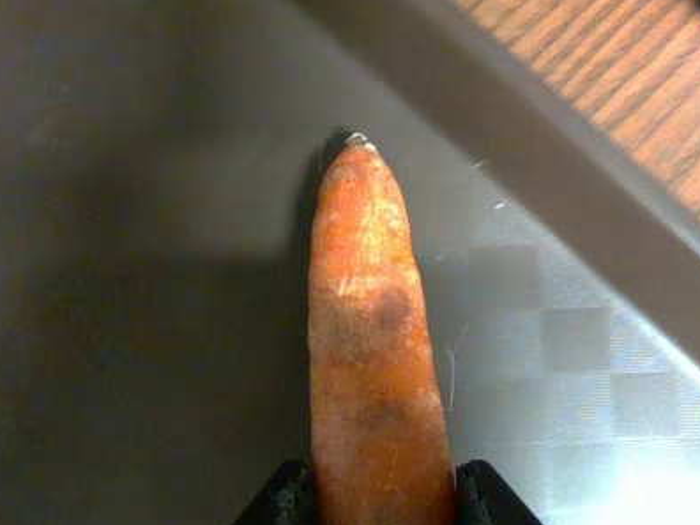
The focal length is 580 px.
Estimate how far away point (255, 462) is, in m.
0.108
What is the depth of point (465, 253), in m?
0.110
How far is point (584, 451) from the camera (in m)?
0.107
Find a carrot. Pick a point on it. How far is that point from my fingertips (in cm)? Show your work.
Where the fingertips would meet: at (381, 490), depth ~ 9.5 cm
Carrot: at (380, 460), depth ~ 8.3 cm
Forward = object depth - fingertip depth = 8.3 - 9.5 = -1.2 cm
Right of the fingertips ~ 0.0 cm
Down from the fingertips ~ -0.9 cm
Distance = sqrt(forward**2 + right**2 + down**2) = sqrt((-1.2)**2 + 0.0**2 + (-0.9)**2) = 1.5 cm
